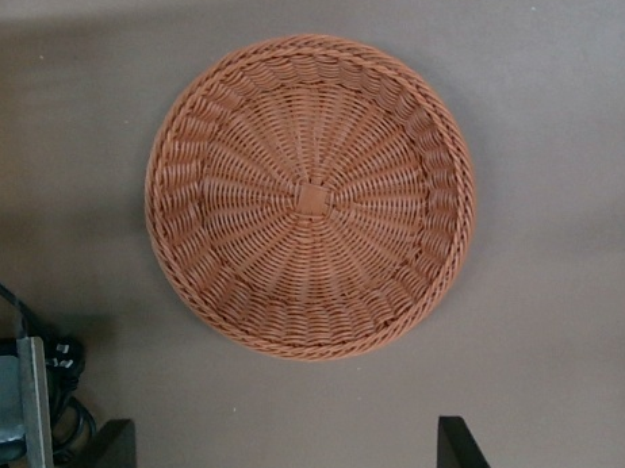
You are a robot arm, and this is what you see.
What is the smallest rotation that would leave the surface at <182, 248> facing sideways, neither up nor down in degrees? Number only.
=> 30
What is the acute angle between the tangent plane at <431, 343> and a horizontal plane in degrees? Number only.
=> 0
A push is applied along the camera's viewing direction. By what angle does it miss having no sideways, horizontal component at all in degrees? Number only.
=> 13
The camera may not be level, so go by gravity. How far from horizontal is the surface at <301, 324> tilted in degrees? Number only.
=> 56
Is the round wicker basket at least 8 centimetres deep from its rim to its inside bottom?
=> No.
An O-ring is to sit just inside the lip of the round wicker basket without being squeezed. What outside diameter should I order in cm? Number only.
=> 27
